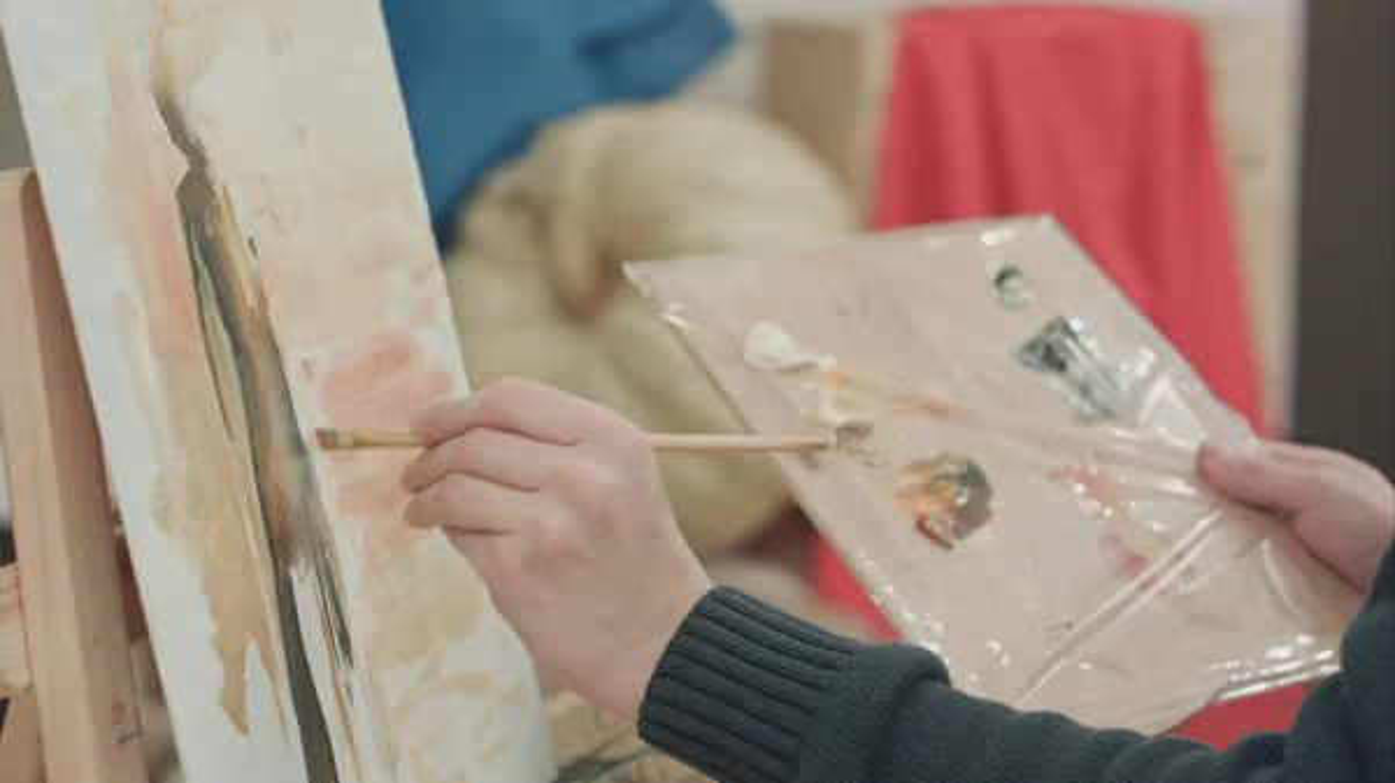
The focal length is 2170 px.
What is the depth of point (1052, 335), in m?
1.168
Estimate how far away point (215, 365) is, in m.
0.925
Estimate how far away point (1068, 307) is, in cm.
118.6
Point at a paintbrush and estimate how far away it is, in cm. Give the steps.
Location: (654, 442)
Edges: (315, 437), (831, 442)
Span in the image = sqrt((831 - 315)**2 + (442 - 437)**2) = 516 px
True span ~ 23.0 cm
Depth = focal length * true span / span in the image = 2170 * 23.0 / 516 = 96.7 cm
